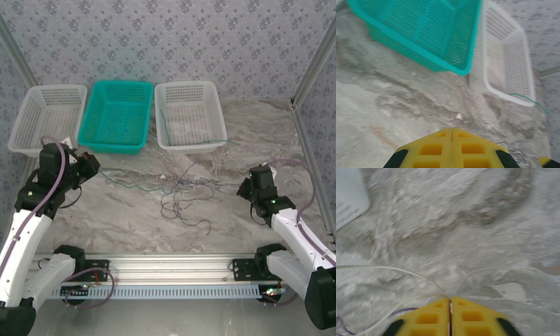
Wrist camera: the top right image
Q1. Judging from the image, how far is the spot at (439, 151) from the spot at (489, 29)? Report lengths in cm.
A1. My estimate is 59.7 centimetres.

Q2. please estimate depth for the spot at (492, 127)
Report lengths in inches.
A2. 18.7 inches, roughly.

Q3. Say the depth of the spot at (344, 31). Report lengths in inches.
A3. It's roughly 11.4 inches from the lens.

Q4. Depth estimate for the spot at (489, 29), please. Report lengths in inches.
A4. Looks like 22.7 inches.

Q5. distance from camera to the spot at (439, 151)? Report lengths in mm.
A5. Maybe 72 millimetres.

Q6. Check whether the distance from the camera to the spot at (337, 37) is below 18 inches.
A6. yes

